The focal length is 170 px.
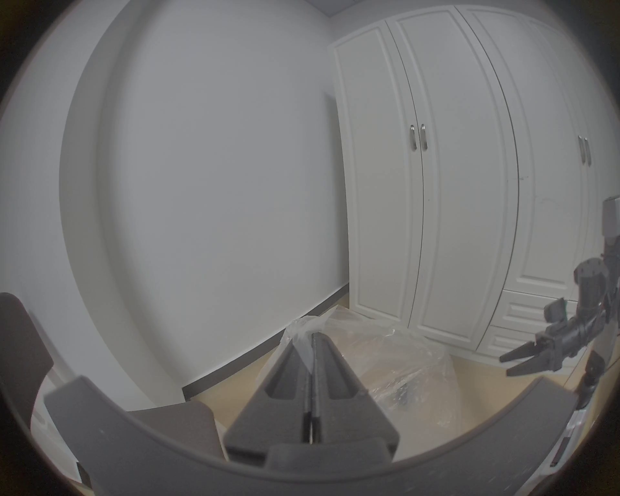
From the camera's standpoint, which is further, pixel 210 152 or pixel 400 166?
pixel 400 166

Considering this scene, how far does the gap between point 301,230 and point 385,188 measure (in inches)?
19.71

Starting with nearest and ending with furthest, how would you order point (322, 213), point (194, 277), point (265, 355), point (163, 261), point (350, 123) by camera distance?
point (163, 261) < point (194, 277) < point (350, 123) < point (265, 355) < point (322, 213)

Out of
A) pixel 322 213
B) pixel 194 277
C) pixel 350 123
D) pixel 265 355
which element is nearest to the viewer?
pixel 194 277

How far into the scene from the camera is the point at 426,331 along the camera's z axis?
2.354 ft

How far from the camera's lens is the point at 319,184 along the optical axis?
101.1cm

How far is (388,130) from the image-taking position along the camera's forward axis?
2.020 feet

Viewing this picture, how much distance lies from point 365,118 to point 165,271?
1.09m

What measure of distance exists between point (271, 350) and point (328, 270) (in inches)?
25.51

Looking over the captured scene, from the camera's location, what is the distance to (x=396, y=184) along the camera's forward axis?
2.214 feet

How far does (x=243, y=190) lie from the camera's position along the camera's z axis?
2.225ft

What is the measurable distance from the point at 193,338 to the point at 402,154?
1.20 m

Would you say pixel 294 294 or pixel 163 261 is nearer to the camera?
pixel 163 261

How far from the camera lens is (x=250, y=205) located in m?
0.71

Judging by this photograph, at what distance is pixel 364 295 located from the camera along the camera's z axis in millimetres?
964

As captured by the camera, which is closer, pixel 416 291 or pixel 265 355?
pixel 416 291

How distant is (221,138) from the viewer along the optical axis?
1.845 ft

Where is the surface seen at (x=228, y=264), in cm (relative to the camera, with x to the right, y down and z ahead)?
(-34.8, 6.8, 67.4)

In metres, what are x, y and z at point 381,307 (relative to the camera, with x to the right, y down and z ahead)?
(0.418, 0.341, 0.896)

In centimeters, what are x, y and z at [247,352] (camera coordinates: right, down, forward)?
(-32.9, 55.0, 76.9)

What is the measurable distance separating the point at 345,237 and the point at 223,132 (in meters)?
1.04

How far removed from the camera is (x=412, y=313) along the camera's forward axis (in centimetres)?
76.4

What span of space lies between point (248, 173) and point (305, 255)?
0.55 meters
